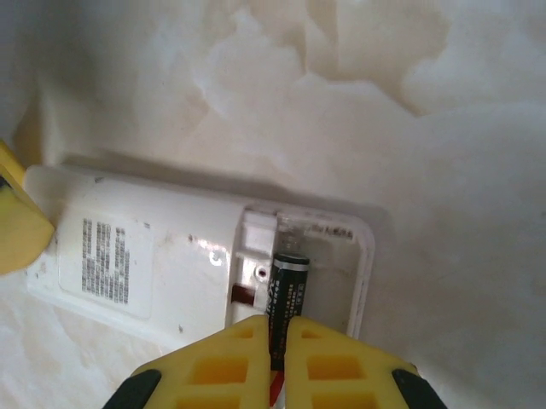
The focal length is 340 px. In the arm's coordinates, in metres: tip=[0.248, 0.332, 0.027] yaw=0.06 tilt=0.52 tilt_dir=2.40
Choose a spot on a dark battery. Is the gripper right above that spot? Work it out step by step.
Dark battery: at (291, 266)
Spot straight below the gripper: (293, 313)
Error right in the picture ~ 0.004 m
Error up in the picture ~ 0.020 m
Picture right, in the arm's axes = (cos(yaw), sin(yaw)) = (cos(0.06), sin(0.06)) = (0.998, 0.060)
Picture up, in the arm's axes = (-sin(yaw), cos(yaw)) = (-0.060, 0.998)
Move = error right * picture right + error up * picture up = 0.004 * (0.998, 0.060) + 0.020 * (-0.060, 0.998) = (0.003, 0.020) m
Target = tip + move = (0.248, 0.332) + (0.003, 0.020) = (0.251, 0.352) m
Distance to move = sqrt(0.003**2 + 0.020**2) = 0.02022 m
Lined up (within 0.02 m)? 0.02022 >= 0.02, so no
